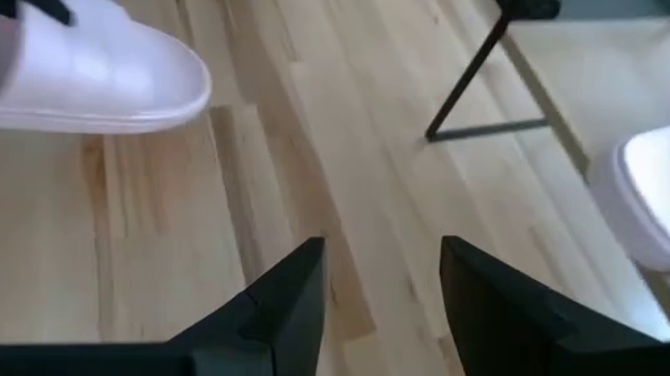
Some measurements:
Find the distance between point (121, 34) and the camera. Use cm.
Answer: From where the picture was taken, point (121, 34) is about 25 cm away.
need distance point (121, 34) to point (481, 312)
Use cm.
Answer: The distance from point (121, 34) to point (481, 312) is 25 cm.
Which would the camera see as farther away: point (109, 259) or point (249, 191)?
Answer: Out of point (109, 259) and point (249, 191), the one further from the camera is point (249, 191).
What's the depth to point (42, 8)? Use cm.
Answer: Point (42, 8) sits 21 cm from the camera.
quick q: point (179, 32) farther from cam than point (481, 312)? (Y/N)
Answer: Y
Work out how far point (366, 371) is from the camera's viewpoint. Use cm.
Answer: As far as I can tell, point (366, 371) is 31 cm from the camera.
